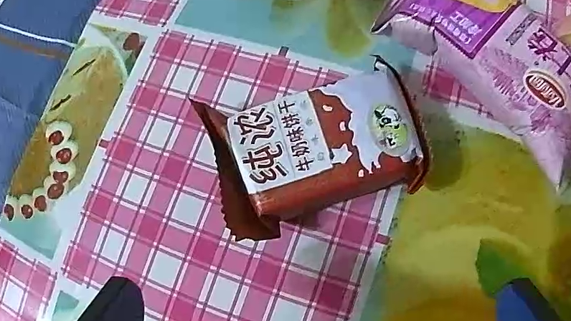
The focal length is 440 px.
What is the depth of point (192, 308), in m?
0.160
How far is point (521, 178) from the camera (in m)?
0.169
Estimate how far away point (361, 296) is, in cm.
15.9
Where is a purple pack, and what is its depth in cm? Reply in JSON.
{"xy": [548, 91], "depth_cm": 14.4}
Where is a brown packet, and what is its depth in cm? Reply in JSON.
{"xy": [293, 155], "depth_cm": 15.1}
